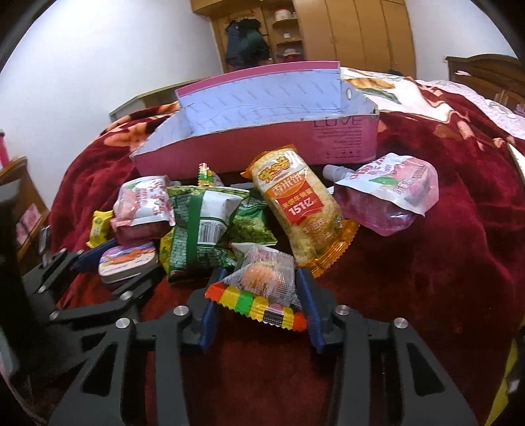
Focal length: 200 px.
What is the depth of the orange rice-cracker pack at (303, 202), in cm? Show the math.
Physical size ~ 3.9 cm
Edges: (279, 223), (324, 186)
Size in pixels = sqrt((324 - 279)**2 + (223 - 186)**2) = 58 px
Depth = focal length * physical size / size in pixels = 200 * 3.9 / 58 = 13.4 cm
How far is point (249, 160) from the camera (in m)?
0.19
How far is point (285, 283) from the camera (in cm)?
10.0
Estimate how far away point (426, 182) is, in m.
0.10
